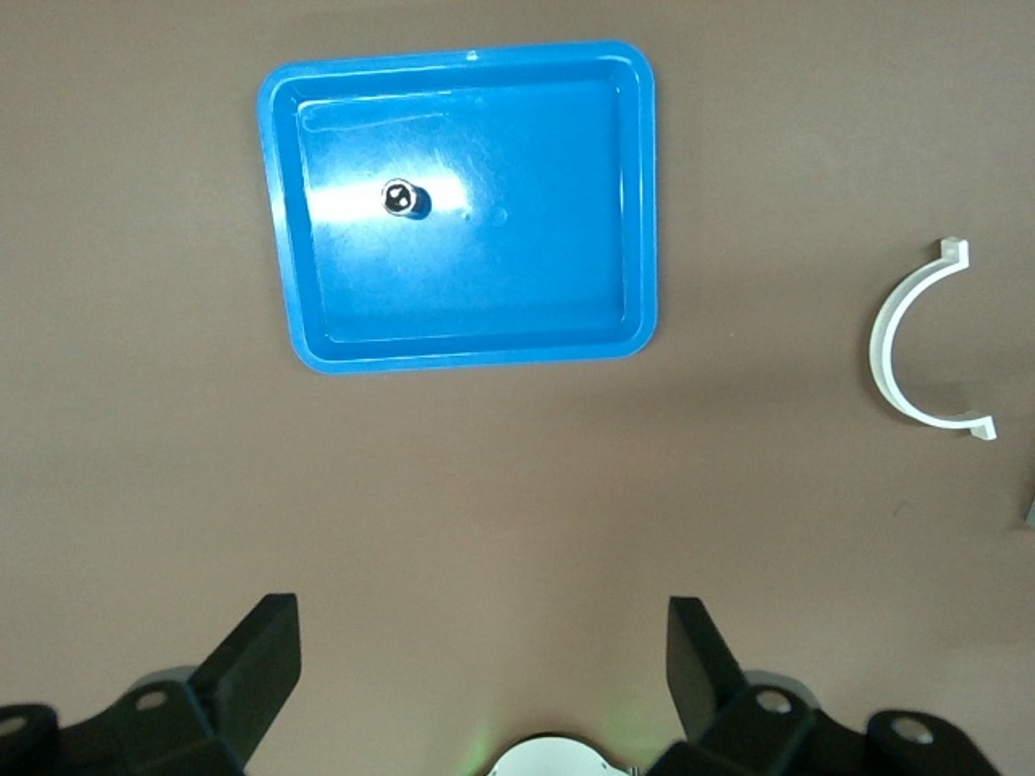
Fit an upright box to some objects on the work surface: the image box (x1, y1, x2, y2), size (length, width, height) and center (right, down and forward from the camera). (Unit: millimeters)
- white curved plastic part: [870, 238, 996, 441]; [199, 102, 25]; [384, -30, 586] mm
- blue plastic tray: [257, 42, 657, 373]; [330, 260, 40]; [-46, -150, 552] mm

